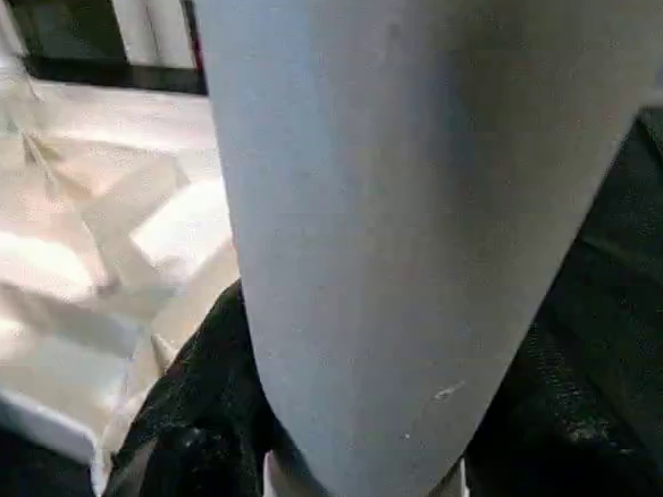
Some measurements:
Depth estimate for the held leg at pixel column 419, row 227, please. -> 45 mm
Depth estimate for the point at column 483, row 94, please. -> 37 mm
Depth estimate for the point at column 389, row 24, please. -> 35 mm
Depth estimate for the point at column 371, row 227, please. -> 45 mm
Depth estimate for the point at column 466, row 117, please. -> 38 mm
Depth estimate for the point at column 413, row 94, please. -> 37 mm
